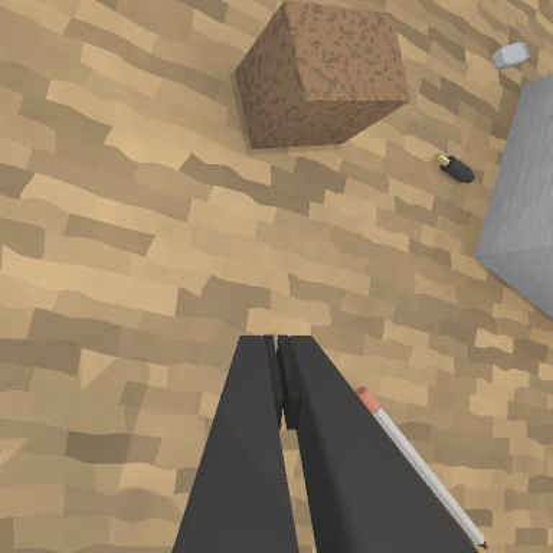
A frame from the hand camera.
The gap from the gripper tips to the box located at 320,75 is around 14.9 centimetres.
The three-part move needed to put the fingertips on the plug located at 510,55 is 22.1 centimetres right, 7.2 centimetres up and 30.2 centimetres forward.
Depth aside, aligning with the pencil located at 421,467 needs a move of 10.9 centimetres right and 16.1 centimetres down.
The arm's lateral step to align the jaws with the plug located at 455,167 is 15.2 centimetres right.
Only counting the approach direction, the bin located at 550,198 is forward of the fingertip plane by 19.2 centimetres.
Compared with the fingertips, the bin located at 550,198 sits off to the side by 20.6 centimetres right.
